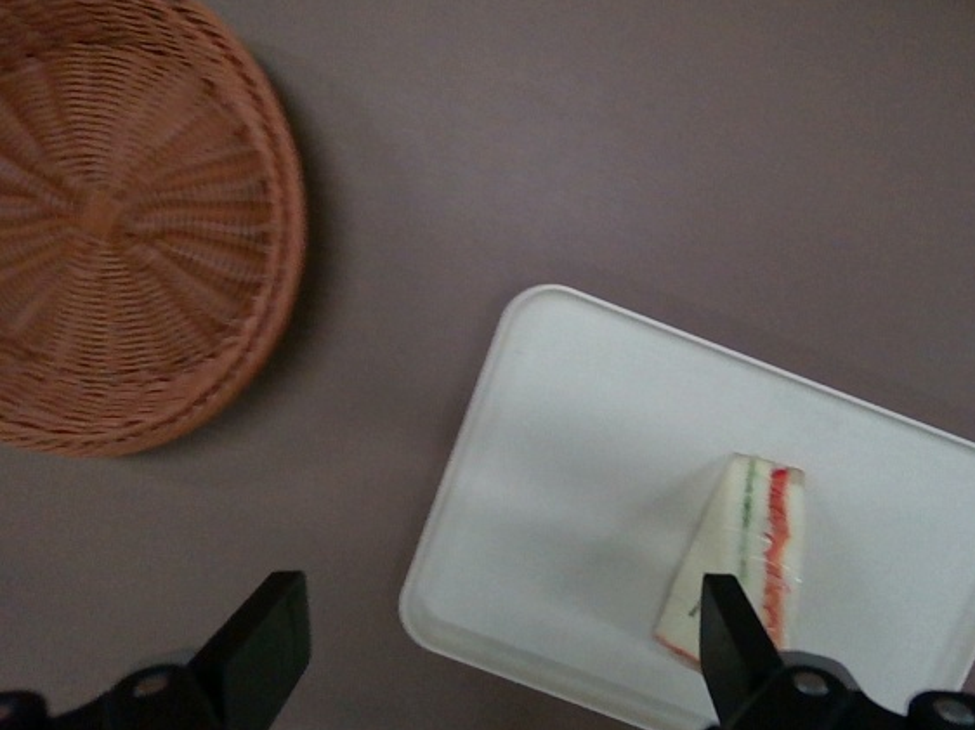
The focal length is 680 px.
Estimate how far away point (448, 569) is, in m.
0.457
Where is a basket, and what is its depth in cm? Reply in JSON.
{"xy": [122, 202], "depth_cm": 42.9}
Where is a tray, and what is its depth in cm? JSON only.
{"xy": [590, 444], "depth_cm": 44.6}
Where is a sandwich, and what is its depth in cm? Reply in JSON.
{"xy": [738, 540], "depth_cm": 42.9}
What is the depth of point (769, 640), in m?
0.117
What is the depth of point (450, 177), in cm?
43.2
